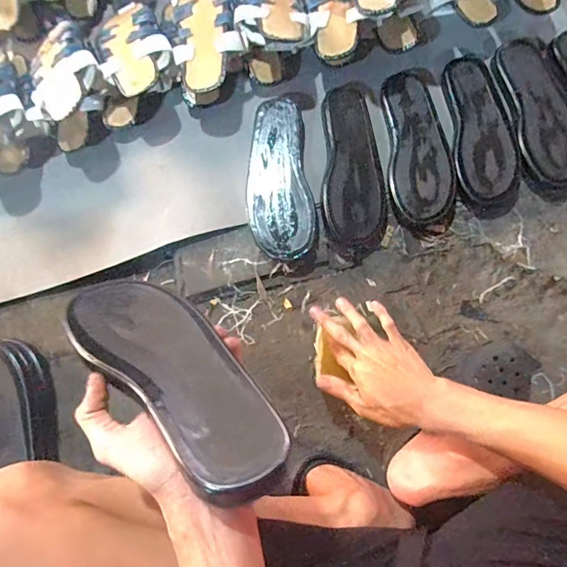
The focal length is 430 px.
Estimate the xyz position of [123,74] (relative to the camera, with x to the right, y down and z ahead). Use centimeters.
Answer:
(-24.0, -31.4, 64.3)

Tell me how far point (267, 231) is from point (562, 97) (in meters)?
0.524

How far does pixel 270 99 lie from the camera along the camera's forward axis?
0.681m

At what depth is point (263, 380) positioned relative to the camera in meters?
0.638

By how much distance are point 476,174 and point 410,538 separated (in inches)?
20.53

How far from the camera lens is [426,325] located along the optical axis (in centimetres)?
64.8

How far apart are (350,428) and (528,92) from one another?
60.3cm

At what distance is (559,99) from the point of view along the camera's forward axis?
68.6 cm

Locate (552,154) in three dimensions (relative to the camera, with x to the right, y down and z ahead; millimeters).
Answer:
(422, -202, 670)

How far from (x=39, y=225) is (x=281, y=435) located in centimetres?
60.2

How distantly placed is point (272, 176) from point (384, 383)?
0.343 m

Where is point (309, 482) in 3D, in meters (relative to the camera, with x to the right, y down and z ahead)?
(0.033, 0.248, 0.533)

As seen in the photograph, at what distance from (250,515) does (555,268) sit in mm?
606

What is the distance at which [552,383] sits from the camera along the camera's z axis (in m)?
0.620

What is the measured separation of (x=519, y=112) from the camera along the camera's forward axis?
0.686 meters

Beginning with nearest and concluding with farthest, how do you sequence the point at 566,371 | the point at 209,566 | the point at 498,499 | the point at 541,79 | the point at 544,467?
1. the point at 209,566
2. the point at 544,467
3. the point at 498,499
4. the point at 566,371
5. the point at 541,79

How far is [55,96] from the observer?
622 mm

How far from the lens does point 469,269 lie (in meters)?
0.651

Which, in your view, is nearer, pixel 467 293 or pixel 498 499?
pixel 498 499

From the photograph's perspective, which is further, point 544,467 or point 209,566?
point 544,467

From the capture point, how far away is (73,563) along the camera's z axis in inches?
12.23

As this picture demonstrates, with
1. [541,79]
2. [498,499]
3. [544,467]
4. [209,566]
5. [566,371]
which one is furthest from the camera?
[541,79]

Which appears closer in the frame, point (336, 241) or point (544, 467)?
point (544, 467)
